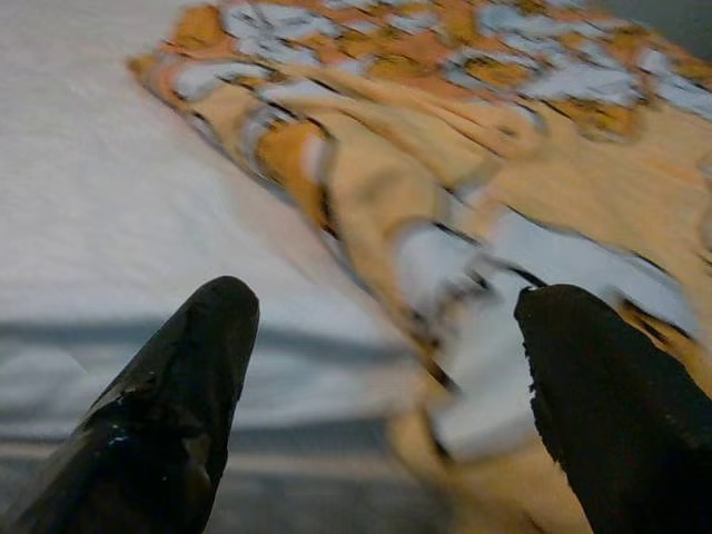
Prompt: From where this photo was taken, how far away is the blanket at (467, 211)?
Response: 0.341 m

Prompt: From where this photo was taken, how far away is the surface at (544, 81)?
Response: 0.628 m

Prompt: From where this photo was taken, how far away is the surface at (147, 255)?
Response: 0.370 m

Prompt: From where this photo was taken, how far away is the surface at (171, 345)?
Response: 0.071 m

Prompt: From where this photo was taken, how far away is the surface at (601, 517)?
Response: 0.069 m

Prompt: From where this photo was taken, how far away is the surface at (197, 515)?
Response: 0.063 m

